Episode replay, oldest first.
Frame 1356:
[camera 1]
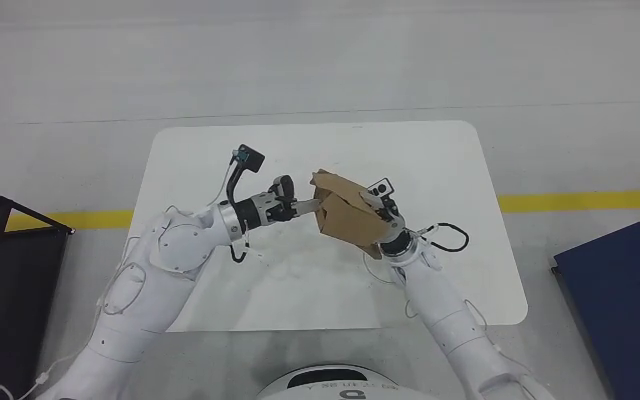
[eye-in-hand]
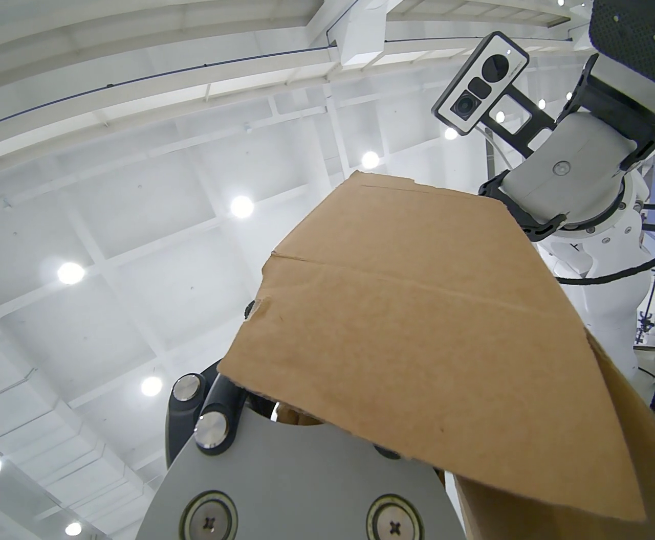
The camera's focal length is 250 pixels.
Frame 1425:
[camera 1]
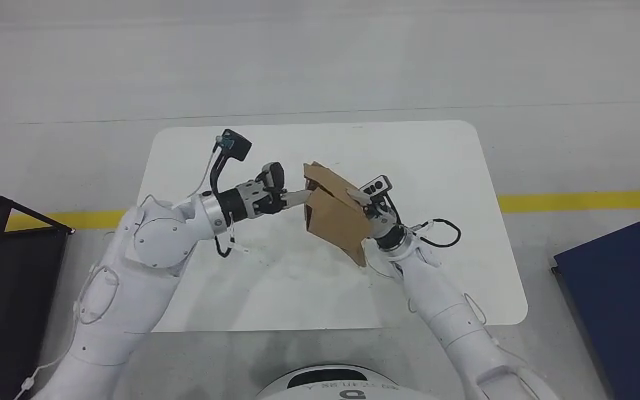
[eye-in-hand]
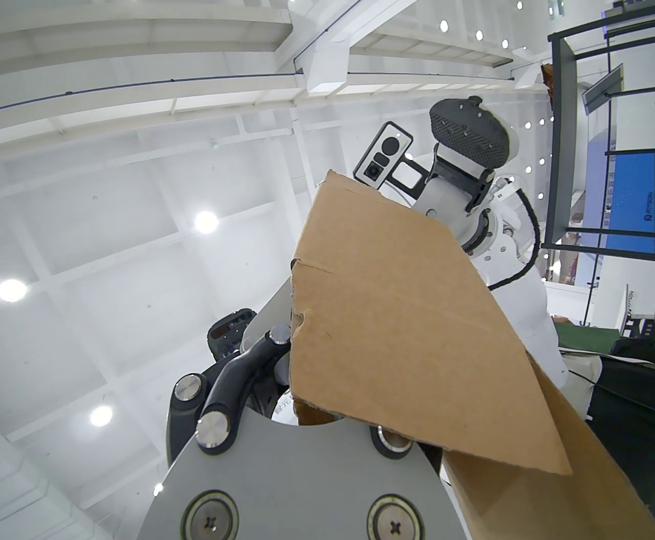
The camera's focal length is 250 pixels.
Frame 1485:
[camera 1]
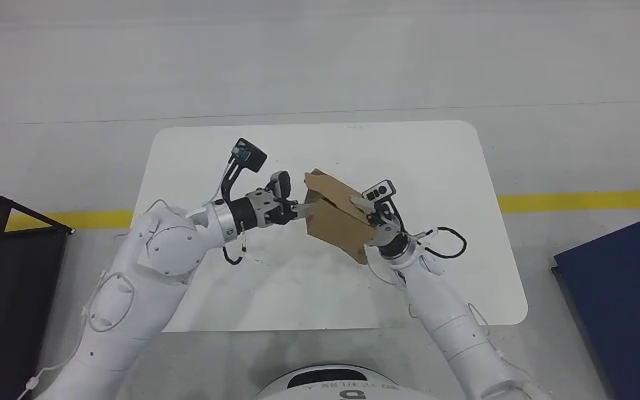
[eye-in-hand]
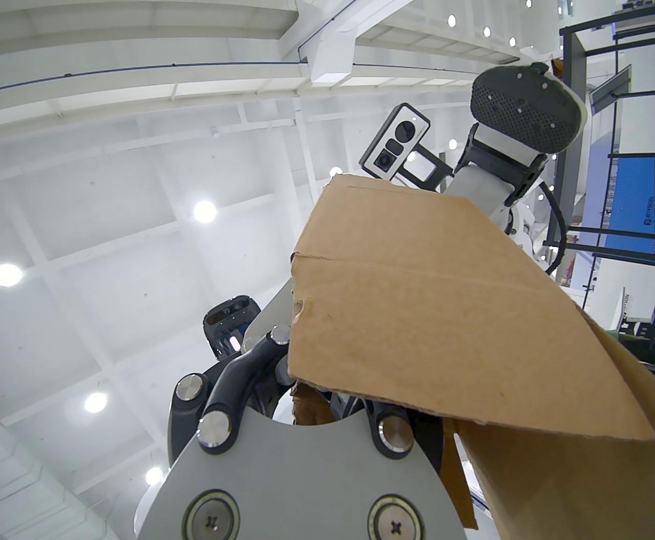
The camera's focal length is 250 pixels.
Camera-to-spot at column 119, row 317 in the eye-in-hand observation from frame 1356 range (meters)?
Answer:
3.86 meters
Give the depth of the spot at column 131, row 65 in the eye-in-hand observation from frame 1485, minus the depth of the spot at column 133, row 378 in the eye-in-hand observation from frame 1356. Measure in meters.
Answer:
-1.51 meters
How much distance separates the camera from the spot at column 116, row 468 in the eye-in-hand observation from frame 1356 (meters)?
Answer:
4.01 meters
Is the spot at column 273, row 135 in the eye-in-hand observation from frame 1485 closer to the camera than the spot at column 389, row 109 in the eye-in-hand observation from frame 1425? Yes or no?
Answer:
yes
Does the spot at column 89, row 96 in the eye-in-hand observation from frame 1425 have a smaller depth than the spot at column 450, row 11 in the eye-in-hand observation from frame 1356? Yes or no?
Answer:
yes
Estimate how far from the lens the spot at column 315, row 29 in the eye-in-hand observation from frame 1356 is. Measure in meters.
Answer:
3.21 meters
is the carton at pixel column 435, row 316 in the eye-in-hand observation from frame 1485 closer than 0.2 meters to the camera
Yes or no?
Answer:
yes
